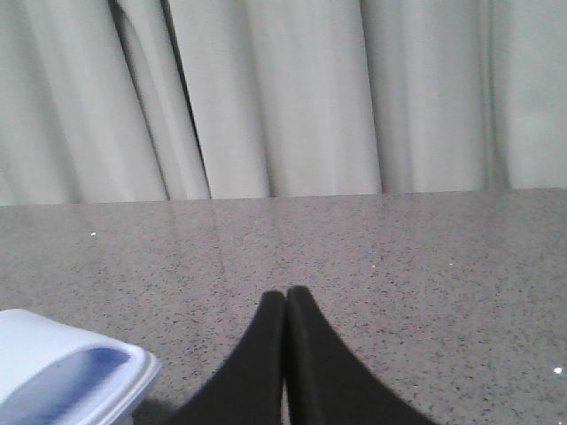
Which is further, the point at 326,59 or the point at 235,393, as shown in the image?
the point at 326,59

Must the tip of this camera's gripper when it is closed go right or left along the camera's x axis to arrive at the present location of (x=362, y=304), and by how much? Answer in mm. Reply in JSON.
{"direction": "right", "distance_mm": 66}

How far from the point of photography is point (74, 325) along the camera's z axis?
0.406 metres

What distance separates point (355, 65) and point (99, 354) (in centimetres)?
46.9

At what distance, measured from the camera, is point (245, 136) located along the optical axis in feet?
2.118

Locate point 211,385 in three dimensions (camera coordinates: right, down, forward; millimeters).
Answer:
(-12, 30, 72)

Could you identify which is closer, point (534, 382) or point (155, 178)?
point (534, 382)

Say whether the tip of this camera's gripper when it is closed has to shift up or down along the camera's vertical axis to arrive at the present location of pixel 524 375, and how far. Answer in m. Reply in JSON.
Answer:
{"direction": "down", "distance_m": 0.082}

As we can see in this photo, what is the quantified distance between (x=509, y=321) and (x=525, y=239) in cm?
14.7

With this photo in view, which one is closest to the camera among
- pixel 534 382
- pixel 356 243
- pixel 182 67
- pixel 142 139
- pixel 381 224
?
pixel 534 382

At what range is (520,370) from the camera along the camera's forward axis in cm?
29.2

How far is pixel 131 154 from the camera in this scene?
69.9cm

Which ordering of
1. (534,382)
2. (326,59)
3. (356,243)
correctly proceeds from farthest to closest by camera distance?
(326,59) > (356,243) > (534,382)

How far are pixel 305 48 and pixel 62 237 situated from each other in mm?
430

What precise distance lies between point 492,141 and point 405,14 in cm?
20.0

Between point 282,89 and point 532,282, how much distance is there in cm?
39.8

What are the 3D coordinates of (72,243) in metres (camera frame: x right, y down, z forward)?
(-0.293, 0.054, 0.597)

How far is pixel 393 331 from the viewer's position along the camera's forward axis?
34.4 centimetres

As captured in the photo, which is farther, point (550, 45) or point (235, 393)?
point (550, 45)

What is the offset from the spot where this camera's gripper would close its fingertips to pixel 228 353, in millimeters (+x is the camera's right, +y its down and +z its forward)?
(-47, 87, 226)

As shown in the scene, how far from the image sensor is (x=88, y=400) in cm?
21.6

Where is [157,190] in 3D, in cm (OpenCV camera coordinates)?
(-21.5, -2.1, 71.9)

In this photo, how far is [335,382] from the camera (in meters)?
0.071

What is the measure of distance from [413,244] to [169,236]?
310 millimetres

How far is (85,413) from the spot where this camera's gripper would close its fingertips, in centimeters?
14.9

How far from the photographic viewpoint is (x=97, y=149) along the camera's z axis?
0.734 m

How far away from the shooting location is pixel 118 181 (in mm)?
731
